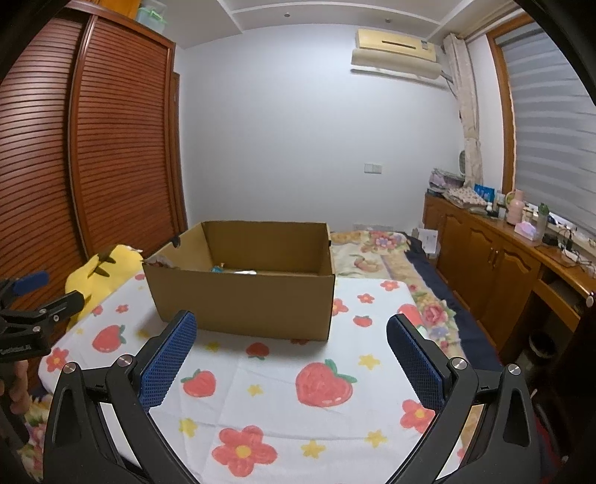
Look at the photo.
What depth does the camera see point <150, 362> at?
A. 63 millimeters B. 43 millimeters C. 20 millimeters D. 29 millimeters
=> A
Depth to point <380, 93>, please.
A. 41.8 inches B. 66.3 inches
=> B
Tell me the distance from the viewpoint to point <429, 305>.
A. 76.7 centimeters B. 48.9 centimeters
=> A
